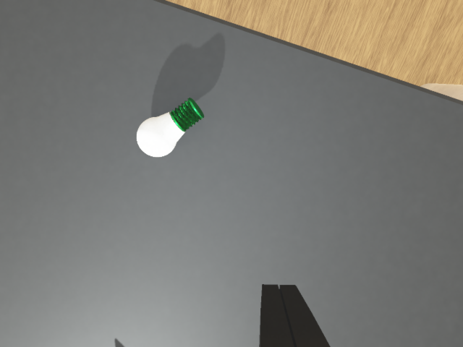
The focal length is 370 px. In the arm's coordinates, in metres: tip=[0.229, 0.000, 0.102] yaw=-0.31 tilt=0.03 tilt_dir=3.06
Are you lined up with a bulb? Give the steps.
Bulb: pixel (167, 129)
Spot straight below the gripper: (272, 243)
Error right in the image ≈ -0.052 m
Error up in the image ≈ 0.063 m
Image right, in the arm's axes = (cos(yaw), sin(yaw)) = (cos(-0.31), sin(-0.31)) = (0.952, -0.305)
Image up, in the arm's axes = (-sin(yaw), cos(yaw)) = (0.305, 0.952)
Move = error right × image right + error up × image up = -0.052 × (0.952, -0.305) + 0.063 × (0.305, 0.952) = (-0.030, 0.076) m
Target = tip + move = (0.229, 0.000) + (-0.030, 0.076) = (0.199, 0.076) m
Distance to move = √((-0.030)² + 0.076²) = 0.082 m
Lined up (within 0.02 m)? 0.082 ≥ 0.02, so no
